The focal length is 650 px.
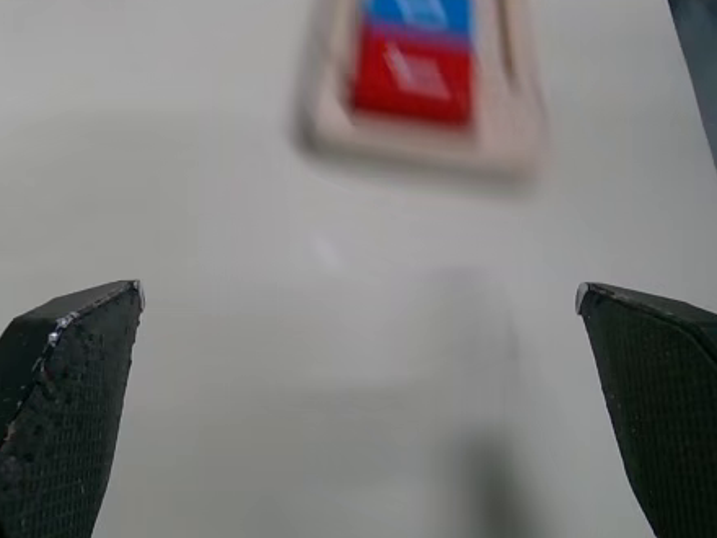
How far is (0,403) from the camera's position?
0.198ft

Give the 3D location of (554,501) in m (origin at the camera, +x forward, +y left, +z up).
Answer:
(0.116, -0.034, -0.041)

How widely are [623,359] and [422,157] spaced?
8.2 cm

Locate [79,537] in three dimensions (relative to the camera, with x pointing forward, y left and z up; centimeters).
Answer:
(7.1, 3.2, -3.1)

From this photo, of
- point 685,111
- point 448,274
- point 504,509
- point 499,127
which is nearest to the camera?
point 504,509

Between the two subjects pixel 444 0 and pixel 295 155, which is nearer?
pixel 295 155

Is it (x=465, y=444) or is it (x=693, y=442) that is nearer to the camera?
(x=693, y=442)

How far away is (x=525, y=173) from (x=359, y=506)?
0.307ft

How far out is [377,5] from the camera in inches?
7.41

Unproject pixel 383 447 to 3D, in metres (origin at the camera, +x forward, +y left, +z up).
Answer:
(0.117, -0.004, -0.032)

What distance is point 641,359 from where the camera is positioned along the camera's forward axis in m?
0.087

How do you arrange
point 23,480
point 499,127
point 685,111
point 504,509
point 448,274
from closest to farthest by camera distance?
point 23,480
point 504,509
point 448,274
point 499,127
point 685,111

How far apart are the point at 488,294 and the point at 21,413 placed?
10.3cm

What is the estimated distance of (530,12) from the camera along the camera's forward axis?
21.7cm

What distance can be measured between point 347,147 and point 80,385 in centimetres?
10.2

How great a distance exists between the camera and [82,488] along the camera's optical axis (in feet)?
0.237

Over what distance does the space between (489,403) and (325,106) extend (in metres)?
0.085

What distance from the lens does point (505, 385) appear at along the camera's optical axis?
12.9cm

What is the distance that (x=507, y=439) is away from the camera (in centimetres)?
12.2

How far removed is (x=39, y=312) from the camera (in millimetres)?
75

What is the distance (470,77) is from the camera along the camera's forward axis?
0.176m

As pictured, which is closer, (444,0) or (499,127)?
(499,127)
